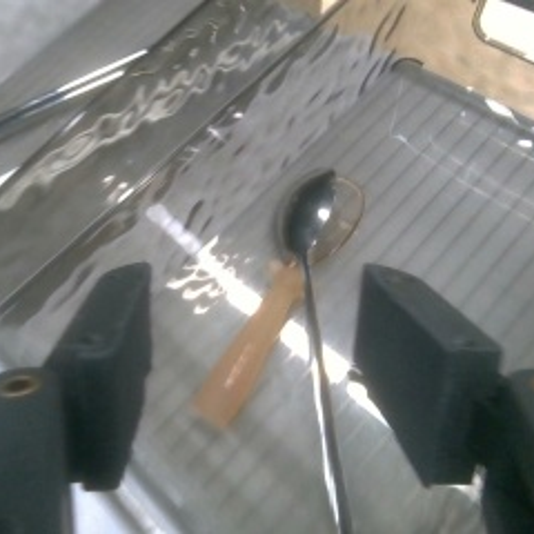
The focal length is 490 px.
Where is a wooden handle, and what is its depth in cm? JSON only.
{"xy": [225, 390], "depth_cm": 21.3}
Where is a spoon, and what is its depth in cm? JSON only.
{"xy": [321, 212], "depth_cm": 22.9}
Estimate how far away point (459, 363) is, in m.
0.069
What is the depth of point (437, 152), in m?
0.251
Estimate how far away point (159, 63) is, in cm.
21.2
